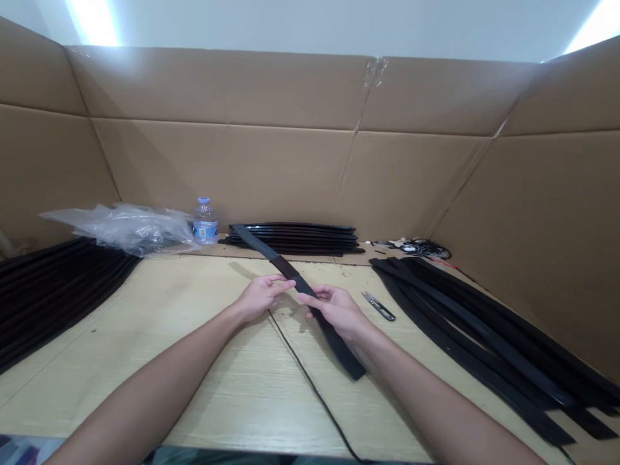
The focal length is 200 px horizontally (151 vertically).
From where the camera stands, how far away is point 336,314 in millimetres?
320

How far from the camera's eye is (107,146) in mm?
497

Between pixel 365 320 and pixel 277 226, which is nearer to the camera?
pixel 365 320

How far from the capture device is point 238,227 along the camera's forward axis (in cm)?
44.2

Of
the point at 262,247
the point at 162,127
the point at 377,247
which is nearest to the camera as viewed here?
the point at 262,247

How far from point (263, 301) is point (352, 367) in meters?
0.179

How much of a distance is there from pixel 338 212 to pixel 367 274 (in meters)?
0.274

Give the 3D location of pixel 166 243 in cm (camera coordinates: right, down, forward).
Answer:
(-41.3, 4.2, 52.9)

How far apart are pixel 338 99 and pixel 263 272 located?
59.8 cm

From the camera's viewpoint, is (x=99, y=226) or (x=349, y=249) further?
(x=349, y=249)

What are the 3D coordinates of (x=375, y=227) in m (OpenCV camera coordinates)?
(0.223, -0.024, 0.765)

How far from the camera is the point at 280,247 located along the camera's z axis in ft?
2.040

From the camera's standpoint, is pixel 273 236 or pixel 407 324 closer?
pixel 407 324

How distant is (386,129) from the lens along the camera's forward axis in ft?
1.879

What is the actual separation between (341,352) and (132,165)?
0.817m

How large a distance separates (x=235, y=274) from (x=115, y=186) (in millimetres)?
566

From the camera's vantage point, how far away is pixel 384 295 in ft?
1.680

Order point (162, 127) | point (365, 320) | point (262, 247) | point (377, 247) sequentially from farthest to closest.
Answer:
point (377, 247) > point (162, 127) > point (262, 247) > point (365, 320)

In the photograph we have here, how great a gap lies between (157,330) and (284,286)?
24.8cm

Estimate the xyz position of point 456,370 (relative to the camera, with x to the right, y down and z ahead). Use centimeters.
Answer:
(22.2, 28.4, 36.3)

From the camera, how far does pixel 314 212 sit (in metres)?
0.702

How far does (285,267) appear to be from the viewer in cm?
40.2

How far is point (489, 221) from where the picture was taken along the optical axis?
0.678 m
